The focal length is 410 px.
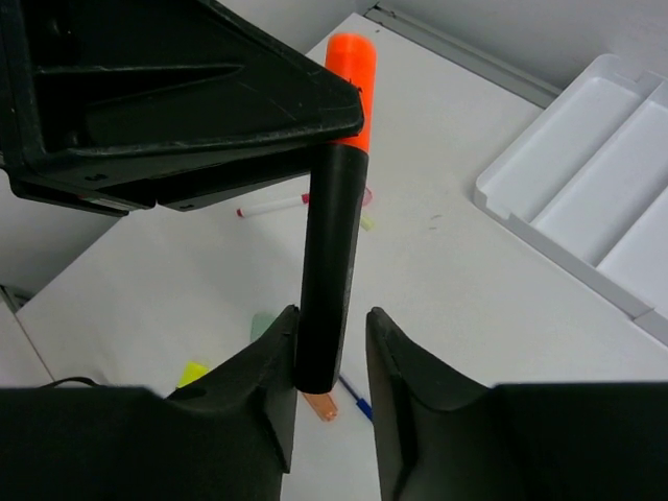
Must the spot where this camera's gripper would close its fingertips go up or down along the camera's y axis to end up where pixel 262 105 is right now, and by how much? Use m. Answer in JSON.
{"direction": "up", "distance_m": 0.061}

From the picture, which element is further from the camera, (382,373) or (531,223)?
(531,223)

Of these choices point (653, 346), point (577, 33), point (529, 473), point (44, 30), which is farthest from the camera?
point (577, 33)

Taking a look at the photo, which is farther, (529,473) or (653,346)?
(653,346)

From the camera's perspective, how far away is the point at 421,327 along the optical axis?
1.520 ft

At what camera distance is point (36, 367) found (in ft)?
1.71

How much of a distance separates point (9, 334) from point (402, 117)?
2.014 ft

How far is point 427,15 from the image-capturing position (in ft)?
2.20

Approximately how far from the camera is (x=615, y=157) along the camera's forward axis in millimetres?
499

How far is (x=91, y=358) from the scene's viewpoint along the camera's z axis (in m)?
0.52

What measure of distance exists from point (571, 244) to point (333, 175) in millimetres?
439

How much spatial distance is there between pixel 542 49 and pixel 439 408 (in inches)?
26.08

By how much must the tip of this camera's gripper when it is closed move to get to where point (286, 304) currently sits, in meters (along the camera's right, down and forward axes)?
(-0.064, 0.038, 0.353)

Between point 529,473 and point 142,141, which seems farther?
point 142,141

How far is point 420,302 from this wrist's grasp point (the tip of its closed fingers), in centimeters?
34.1

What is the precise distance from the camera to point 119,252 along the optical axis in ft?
1.89

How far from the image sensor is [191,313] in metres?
0.52

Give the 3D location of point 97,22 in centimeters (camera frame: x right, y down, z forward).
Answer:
(-6.6, -6.4, 11.1)

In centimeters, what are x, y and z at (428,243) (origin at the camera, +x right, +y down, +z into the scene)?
(10.6, -1.4, 50.1)

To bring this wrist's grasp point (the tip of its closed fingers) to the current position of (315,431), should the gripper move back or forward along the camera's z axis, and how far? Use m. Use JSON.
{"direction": "forward", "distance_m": 0.290}

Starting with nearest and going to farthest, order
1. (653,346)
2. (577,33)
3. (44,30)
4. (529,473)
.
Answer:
(529,473)
(44,30)
(653,346)
(577,33)

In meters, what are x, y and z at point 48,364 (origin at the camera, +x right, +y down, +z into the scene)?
(-0.380, 0.142, 0.526)

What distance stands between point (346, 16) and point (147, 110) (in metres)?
0.79

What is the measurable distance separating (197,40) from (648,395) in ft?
0.40

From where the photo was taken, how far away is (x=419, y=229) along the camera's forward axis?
0.51 metres

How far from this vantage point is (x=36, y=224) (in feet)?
1.97

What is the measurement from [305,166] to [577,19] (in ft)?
1.82
